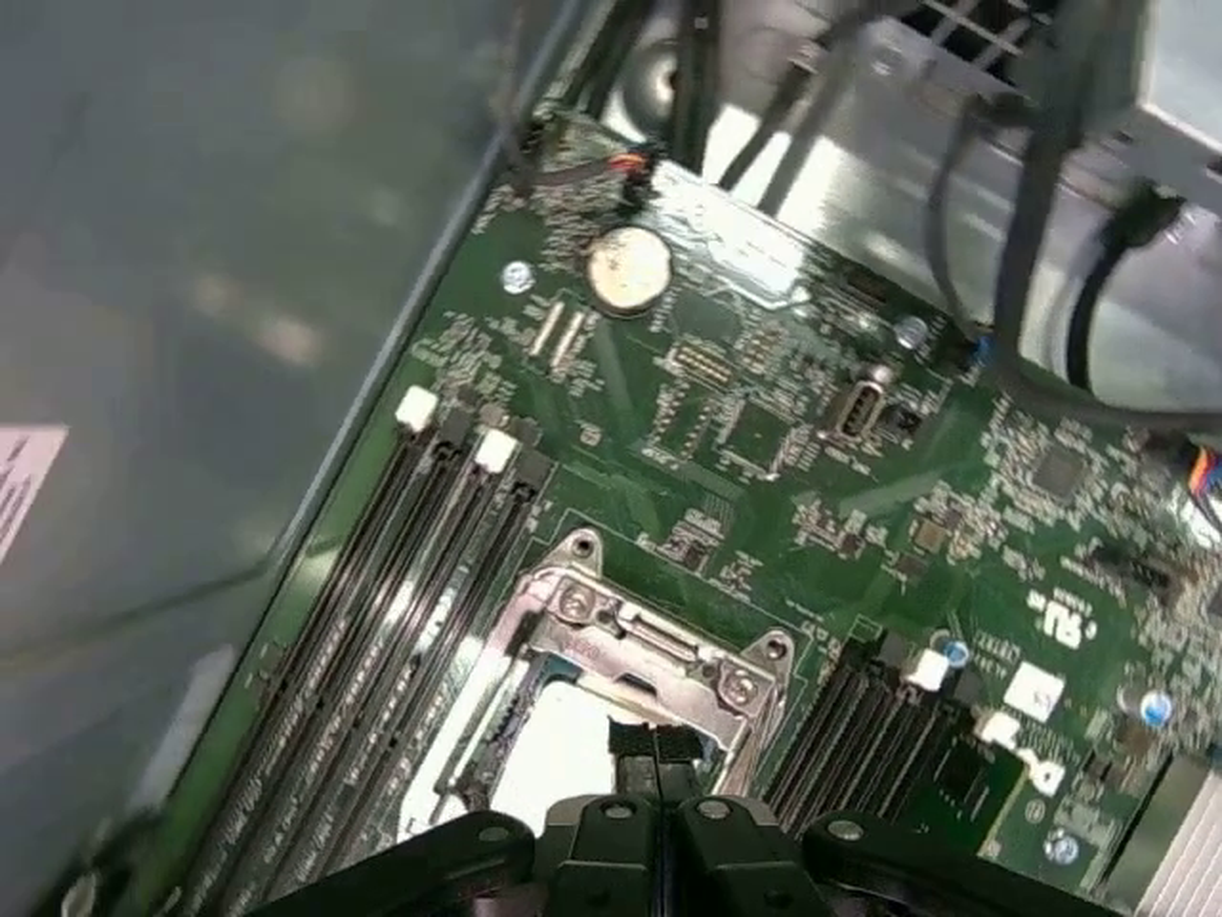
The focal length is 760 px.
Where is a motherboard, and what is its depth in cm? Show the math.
Location: (680, 472)
Endpoints: (310, 539), (1207, 526)
Apparent size = sqrt((1207 - 310)**2 + (539 - 526)**2) = 897 px
Physical size ~ 23.5 cm
Depth = focal length * physical size / apparent size = 760 * 23.5 / 897 = 19.9 cm
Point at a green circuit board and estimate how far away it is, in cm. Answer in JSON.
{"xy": [969, 520], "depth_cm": 19.7}
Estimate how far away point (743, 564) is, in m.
0.196
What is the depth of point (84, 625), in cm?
11.6
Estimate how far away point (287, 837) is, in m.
0.194
